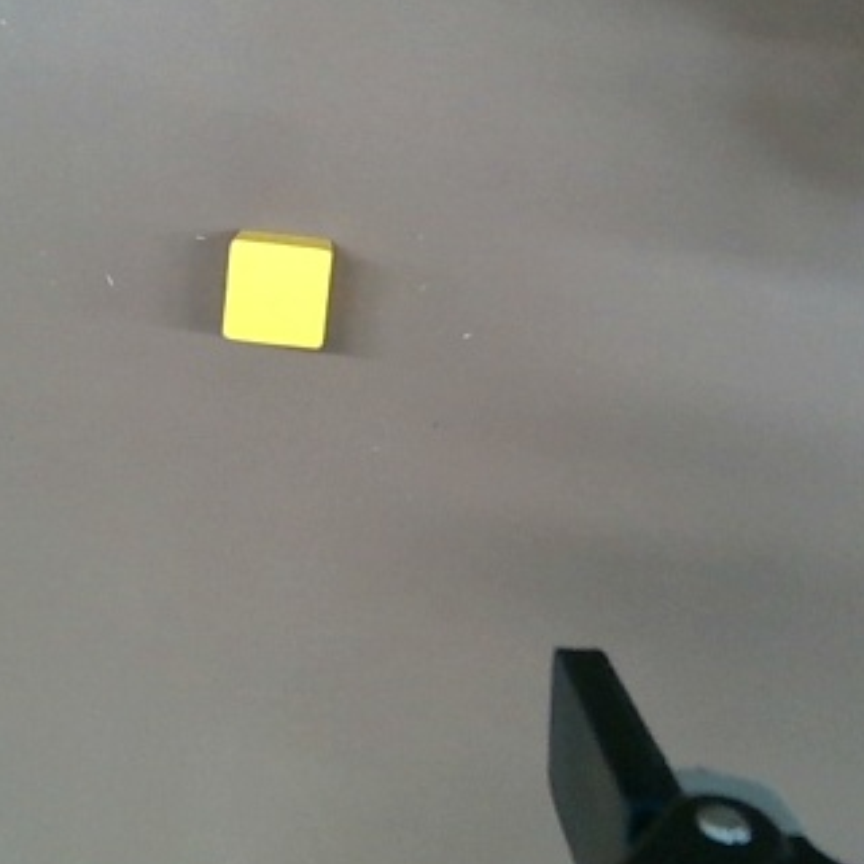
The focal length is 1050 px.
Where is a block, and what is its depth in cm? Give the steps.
Position in the image: (278, 289)
Edge pixels: (273, 345), (283, 235)
Size in the image = √((283 - 273)² + (345 - 235)²) = 110 px
Physical size ≈ 5.4 cm
Depth = focal length × physical size / size in the image = 1050 × 5.4 / 110 = 51.5 cm
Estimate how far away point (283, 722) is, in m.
0.604
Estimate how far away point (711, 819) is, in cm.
10.5
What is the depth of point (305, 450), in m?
0.575
